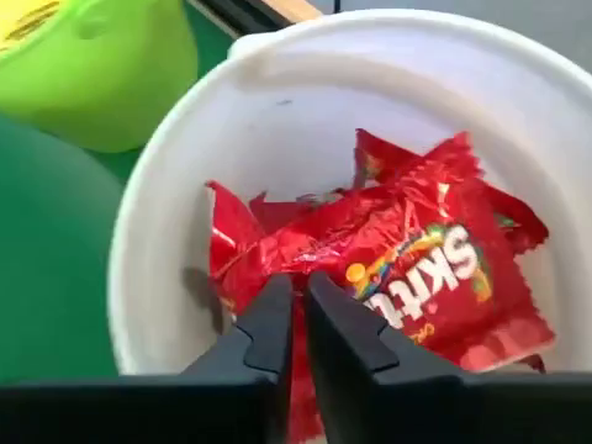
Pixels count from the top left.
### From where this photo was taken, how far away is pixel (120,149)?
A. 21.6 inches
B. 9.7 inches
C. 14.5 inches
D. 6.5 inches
B

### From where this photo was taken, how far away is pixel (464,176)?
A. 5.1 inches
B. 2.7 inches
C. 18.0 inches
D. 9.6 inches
A

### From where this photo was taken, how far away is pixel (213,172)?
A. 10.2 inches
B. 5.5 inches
B

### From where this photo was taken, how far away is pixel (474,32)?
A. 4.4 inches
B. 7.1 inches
A

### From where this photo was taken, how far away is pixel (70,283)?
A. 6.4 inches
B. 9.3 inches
B

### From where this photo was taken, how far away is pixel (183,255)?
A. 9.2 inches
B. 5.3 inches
B

